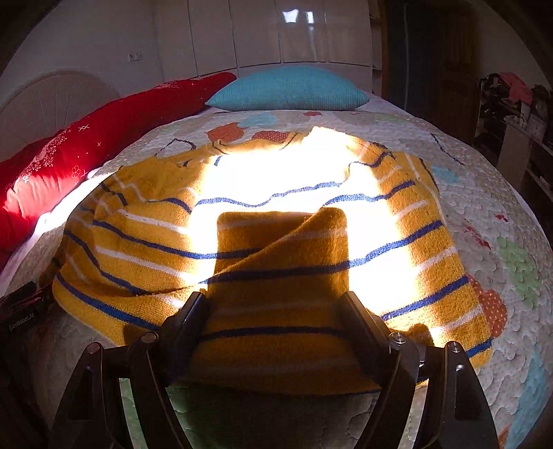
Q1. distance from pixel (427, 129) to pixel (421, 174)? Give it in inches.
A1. 11.9 in

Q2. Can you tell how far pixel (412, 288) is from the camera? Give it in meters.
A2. 0.100 m

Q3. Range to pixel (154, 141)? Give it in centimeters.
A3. 44.3 cm

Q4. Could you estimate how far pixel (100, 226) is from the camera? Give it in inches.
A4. 5.5 in

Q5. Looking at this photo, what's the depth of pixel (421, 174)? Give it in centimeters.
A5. 17.7 cm

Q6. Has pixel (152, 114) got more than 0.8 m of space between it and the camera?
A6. nope

